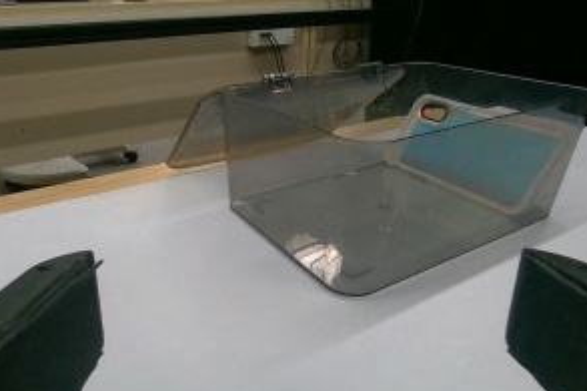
**Question:** At which pixel can you see the light blue card, and how far away, in mm?
**Answer:** (x=483, y=155), 261 millimeters

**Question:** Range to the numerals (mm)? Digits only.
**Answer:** not in the image

**Question:** Find any box. Give the pixel, then the depth in mm.
**Answer:** (x=393, y=189), 233 millimeters

